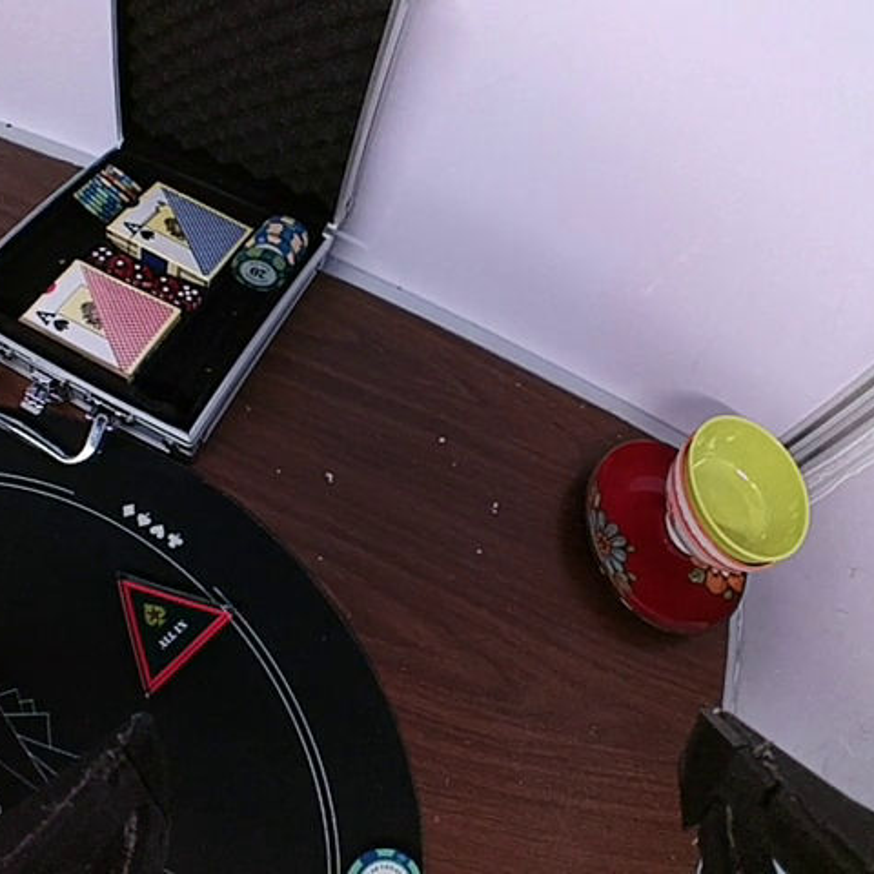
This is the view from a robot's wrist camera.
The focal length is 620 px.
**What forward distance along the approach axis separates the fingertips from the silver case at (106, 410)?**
23.9 cm

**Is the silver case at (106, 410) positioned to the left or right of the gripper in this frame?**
Left

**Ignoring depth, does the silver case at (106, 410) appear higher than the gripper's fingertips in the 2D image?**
Yes

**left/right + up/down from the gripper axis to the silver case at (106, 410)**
Left: 18.3 cm, down: 3.2 cm

